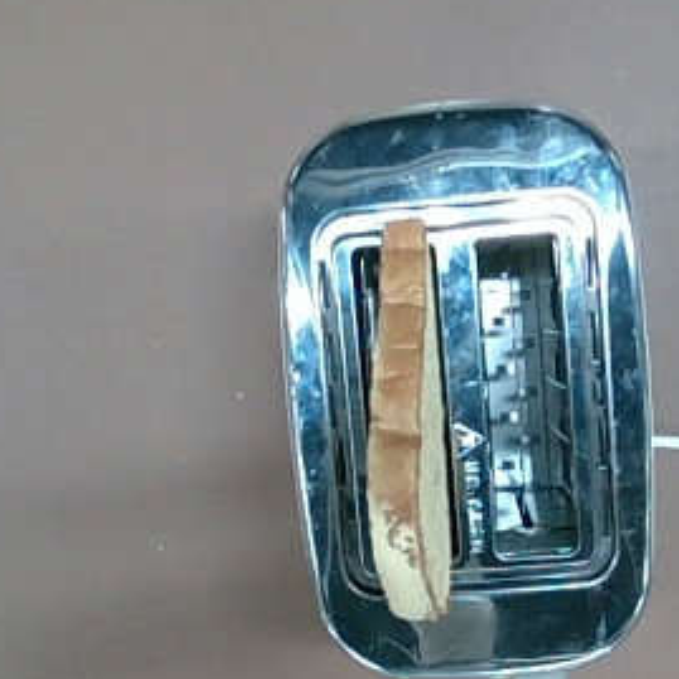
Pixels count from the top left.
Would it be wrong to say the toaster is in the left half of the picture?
yes
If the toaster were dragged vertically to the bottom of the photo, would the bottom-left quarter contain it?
no
